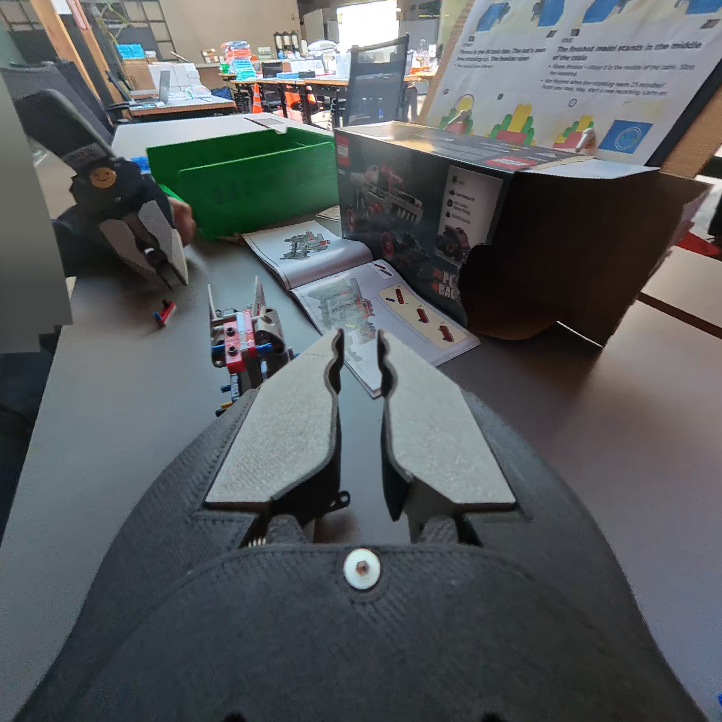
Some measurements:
| the open booklet at column 352, row 289 vs the half-built model at column 244, row 336 farther | open booklet |
| the box at column 414, row 203 z distance from camera (m) | 0.303 |
| viewer distance to pixel column 704, row 18 (m) | 0.236 |
| pixel column 352, row 6 distance from lens (m) | 3.941 |
| pixel column 128, row 163 z-depth (m) | 0.343 |
| distance camera to pixel column 366, row 20 (m) | 3.935 |
| pixel column 123, row 109 camera depth (m) | 2.932 |
| camera-to-pixel column 592, row 33 distance (m) | 0.288 |
